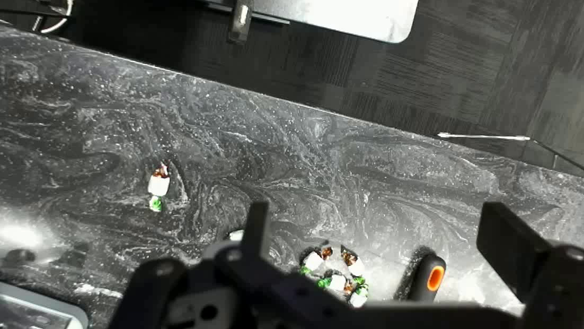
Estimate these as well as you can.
distance the surface at (20,204) to the surface at (279,52) (millimetres): 960
nearest pick (the surface at (244,249), the surface at (279,52)): surface at (244,249)
estimated depth of the surface at (496,322) (millimetres): 88
estimated depth of the surface at (302,88) (millimetres): 1317
larger camera distance the surface at (353,303) or the surface at (20,204): surface at (353,303)
3D dist the surface at (353,303) to the surface at (496,322) (millimetres): 511
the surface at (395,280) distance from viewpoint (millimetres): 581
est. distance the surface at (244,249) to the surface at (302,88) (millimetres): 1231
